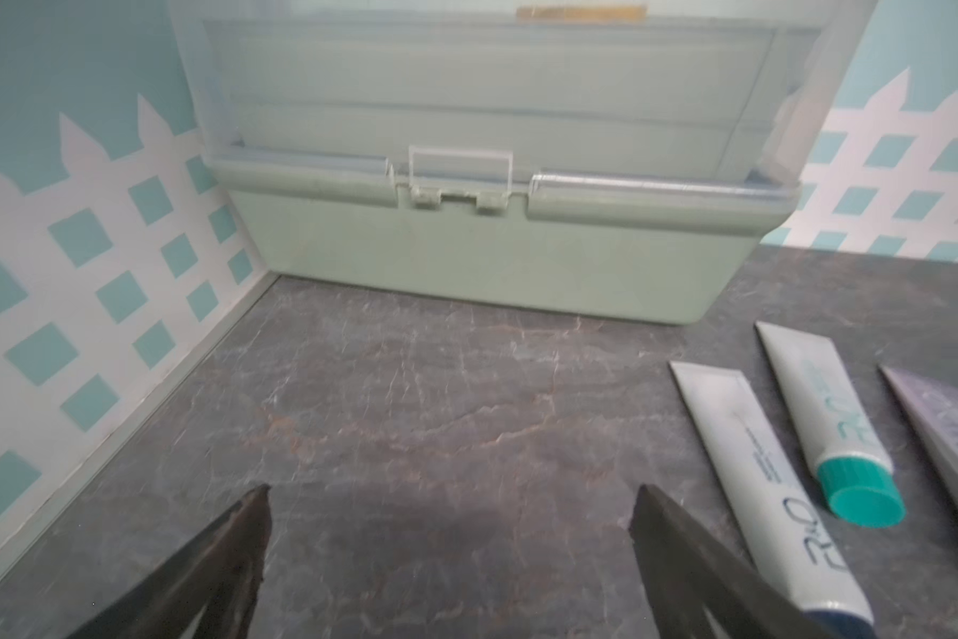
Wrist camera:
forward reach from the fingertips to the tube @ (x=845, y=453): 0.08 m.
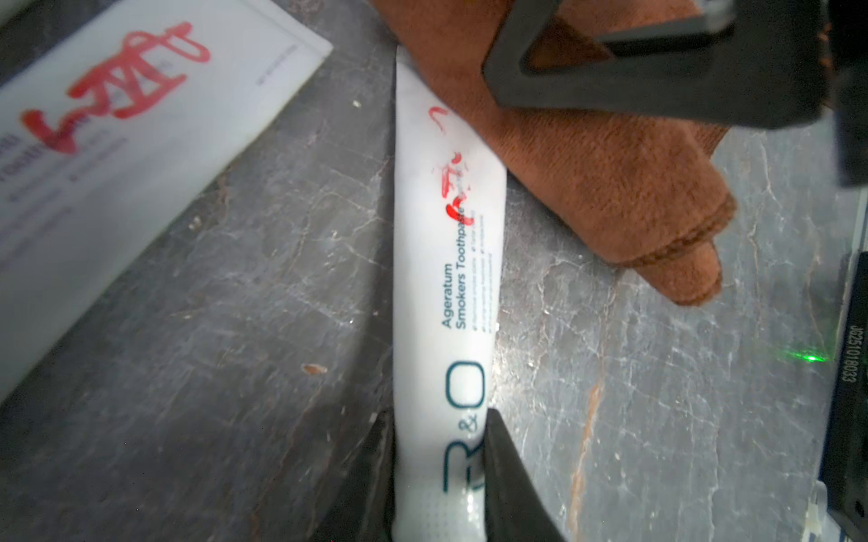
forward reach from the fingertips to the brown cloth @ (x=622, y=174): 0.04 m.
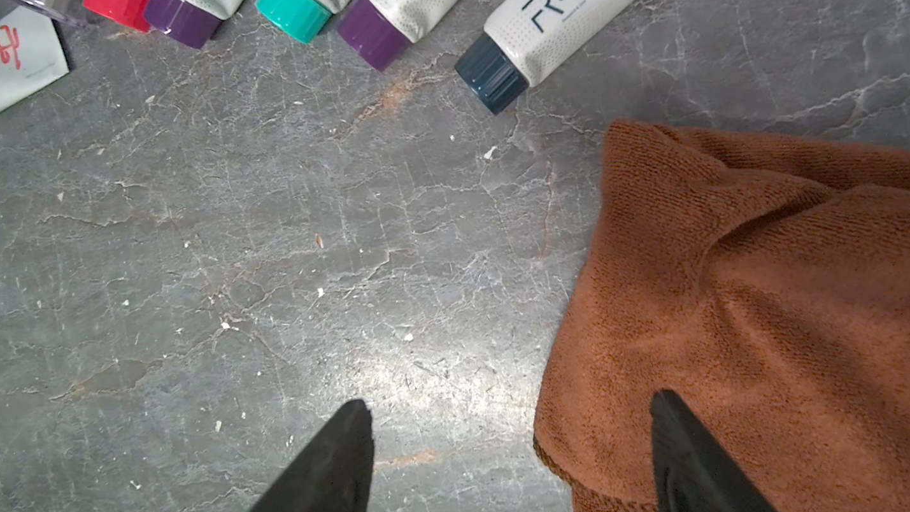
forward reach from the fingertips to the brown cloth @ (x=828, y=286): 0.06 m.
